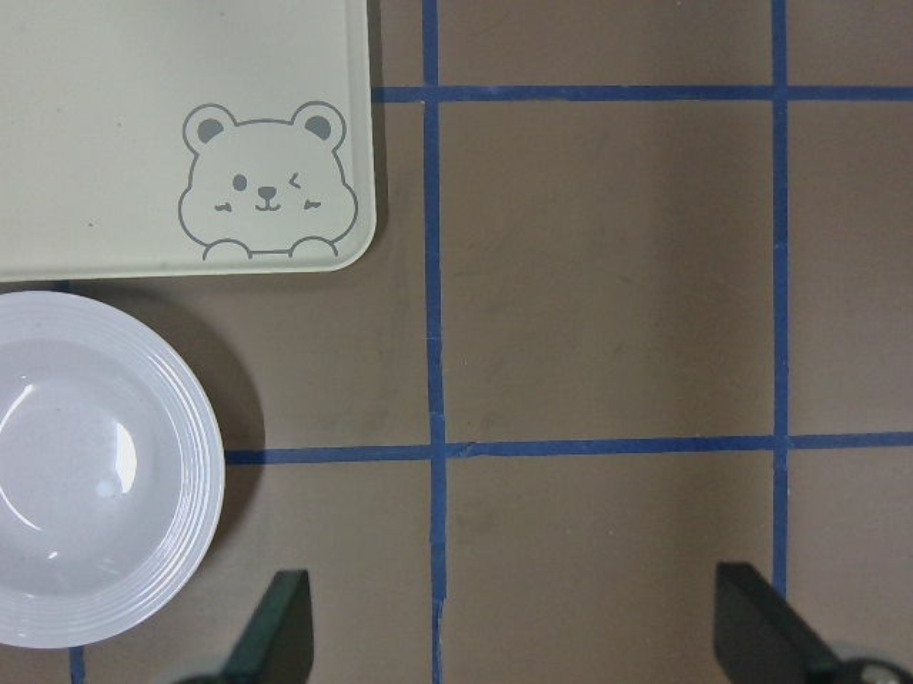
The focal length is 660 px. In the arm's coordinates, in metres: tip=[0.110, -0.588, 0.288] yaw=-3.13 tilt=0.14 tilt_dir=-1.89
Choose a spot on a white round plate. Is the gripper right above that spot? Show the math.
White round plate: pixel (111, 462)
Going straight down, the gripper lands at: (460, 436)
Offset right in the image ≈ -0.231 m
Offset up in the image ≈ -0.009 m
Image right, in the arm's axes = (cos(yaw), sin(yaw)) = (cos(-3.13), sin(-3.13)) = (-1.000, -0.012)
Image up, in the arm's axes = (-sin(yaw), cos(yaw)) = (0.012, -1.000)
Move = offset right × image right + offset up × image up = -0.231 × (-1.000, -0.012) + (-0.009) × (0.012, -1.000) = (0.231, 0.012) m
Target = tip + move = (0.110, -0.588) + (0.231, 0.012) = (0.341, -0.576) m
Distance to move = √(0.231² + 0.012²) = 0.231 m
Lined up (within 0.02 m)? 0.231 ≥ 0.02, so no
